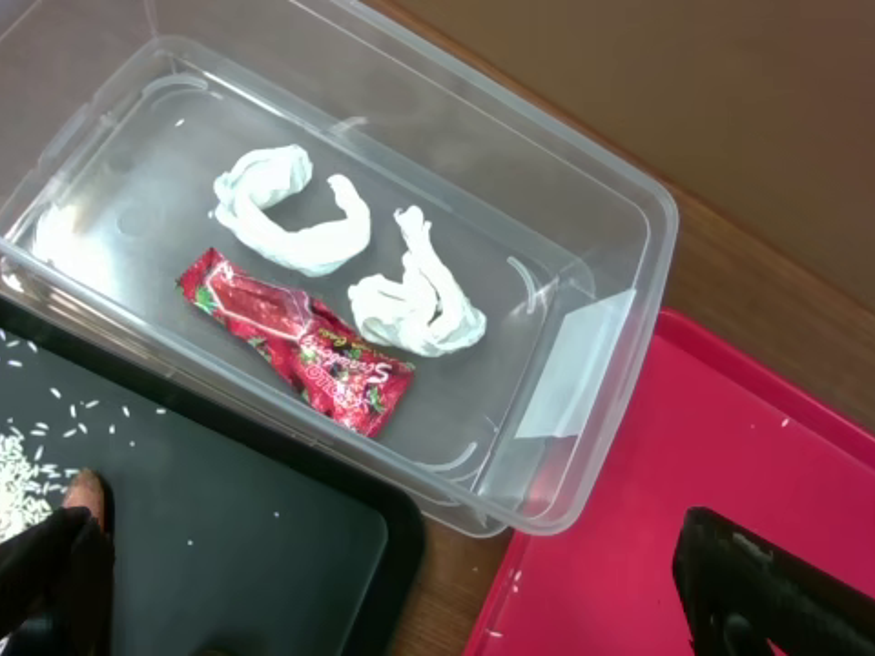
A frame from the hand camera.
Is the black tray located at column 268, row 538 less than 39cm away from the gripper tips or not? (yes/no)
yes
Is the red wrapper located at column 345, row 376 less than 33cm away from the gripper tips or not? (yes/no)
yes
